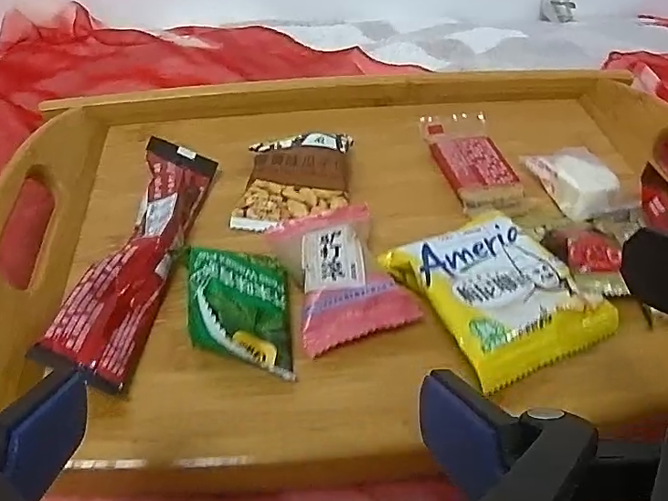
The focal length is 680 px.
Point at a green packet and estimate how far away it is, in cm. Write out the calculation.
Location: (243, 310)
Endpoints: (186, 316), (290, 311)
Span in the image = sqrt((290 - 186)^2 + (316 - 311)^2) = 104 px
Physical span: about 4.0 cm
Depth = focal length * physical span / span in the image = 680 * 4.0 / 104 = 26.2 cm
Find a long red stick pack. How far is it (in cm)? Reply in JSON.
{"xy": [129, 269], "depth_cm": 27.9}
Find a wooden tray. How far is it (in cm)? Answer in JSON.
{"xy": [444, 114], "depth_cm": 39.7}
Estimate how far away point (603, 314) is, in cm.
24.3
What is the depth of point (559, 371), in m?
0.237
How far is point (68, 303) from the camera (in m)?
0.257
